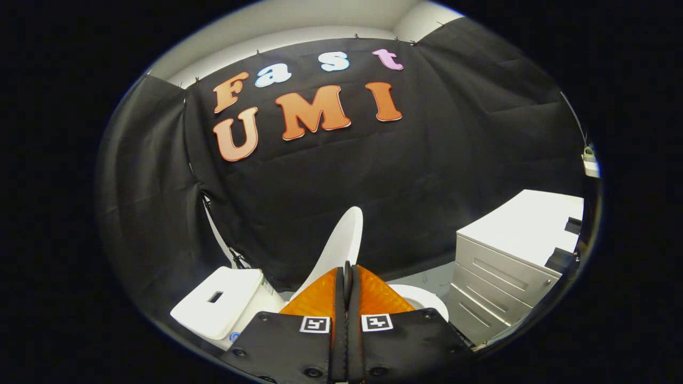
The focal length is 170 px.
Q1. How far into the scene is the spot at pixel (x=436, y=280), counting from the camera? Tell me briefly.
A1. Maybe 0.97m.

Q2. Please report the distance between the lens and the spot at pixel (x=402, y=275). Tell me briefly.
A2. Its depth is about 1.10m.

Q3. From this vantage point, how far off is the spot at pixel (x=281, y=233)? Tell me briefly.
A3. It's about 1.03m away.

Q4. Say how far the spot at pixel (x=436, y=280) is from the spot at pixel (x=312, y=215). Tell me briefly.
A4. It's about 0.97m.

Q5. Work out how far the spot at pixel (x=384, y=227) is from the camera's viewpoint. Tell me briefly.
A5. Its depth is about 1.00m.

